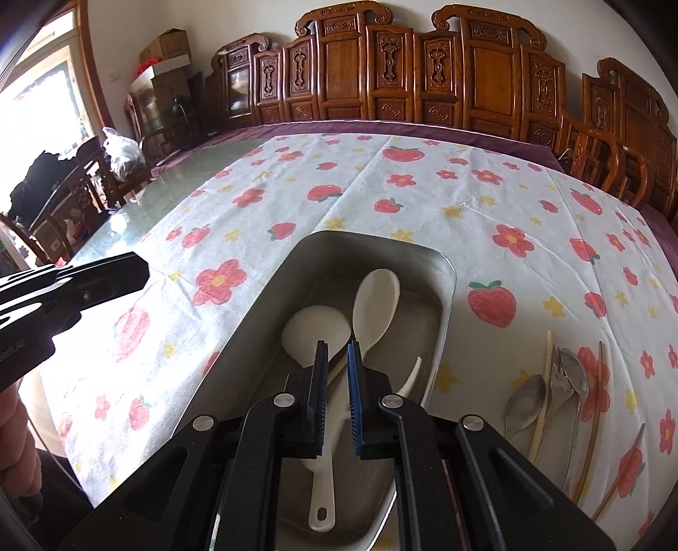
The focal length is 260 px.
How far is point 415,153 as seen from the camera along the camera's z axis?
0.43 m

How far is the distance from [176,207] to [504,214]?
565 mm

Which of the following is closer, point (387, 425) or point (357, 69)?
point (387, 425)

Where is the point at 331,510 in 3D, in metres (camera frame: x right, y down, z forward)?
(-0.003, 0.131, 0.111)

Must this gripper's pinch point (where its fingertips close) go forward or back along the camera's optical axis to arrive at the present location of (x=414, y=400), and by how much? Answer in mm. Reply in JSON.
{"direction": "forward", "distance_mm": 33}

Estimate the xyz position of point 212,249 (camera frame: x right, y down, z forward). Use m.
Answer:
(-0.162, -0.048, 0.311)

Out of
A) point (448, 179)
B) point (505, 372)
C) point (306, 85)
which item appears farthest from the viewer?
point (306, 85)

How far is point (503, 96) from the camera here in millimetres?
705

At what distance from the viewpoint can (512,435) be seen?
0.425 ft

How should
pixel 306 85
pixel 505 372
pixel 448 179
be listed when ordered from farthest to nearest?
pixel 306 85
pixel 448 179
pixel 505 372

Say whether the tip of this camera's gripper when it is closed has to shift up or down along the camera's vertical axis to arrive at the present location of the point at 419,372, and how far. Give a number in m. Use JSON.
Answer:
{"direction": "down", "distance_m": 0.026}

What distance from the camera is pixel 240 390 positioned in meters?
0.17

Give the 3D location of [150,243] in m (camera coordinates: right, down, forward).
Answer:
(-0.320, -0.072, 0.359)

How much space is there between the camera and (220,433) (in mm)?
65

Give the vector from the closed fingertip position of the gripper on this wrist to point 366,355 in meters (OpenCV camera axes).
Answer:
(0.021, 0.016, 0.061)

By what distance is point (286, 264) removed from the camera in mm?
191

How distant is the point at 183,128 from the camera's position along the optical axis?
1266 millimetres

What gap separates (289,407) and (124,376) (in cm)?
25.0

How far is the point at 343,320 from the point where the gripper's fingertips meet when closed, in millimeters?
68

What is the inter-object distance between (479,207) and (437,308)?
0.19 m

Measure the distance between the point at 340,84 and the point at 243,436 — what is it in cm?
138.8

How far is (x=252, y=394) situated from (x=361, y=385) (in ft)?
0.41

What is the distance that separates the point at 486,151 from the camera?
0.44 meters

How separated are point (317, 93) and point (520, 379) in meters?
1.42

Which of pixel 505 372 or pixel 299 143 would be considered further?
pixel 299 143

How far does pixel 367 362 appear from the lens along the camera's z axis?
187 millimetres

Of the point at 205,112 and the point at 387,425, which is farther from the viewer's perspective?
the point at 205,112
